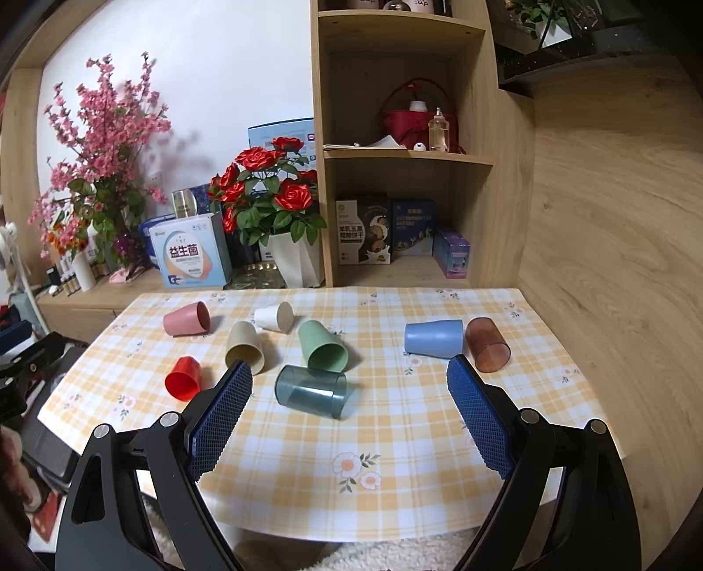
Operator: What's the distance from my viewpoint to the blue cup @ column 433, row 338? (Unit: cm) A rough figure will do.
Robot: About 46 cm
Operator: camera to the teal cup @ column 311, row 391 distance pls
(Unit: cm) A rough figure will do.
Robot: About 36 cm
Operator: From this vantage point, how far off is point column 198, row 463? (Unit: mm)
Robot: About 62 mm
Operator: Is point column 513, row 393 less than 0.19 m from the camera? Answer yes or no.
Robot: No
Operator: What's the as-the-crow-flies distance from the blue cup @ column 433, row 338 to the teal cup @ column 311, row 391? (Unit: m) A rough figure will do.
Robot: About 0.23 m
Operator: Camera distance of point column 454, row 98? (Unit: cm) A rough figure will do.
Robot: About 66 cm
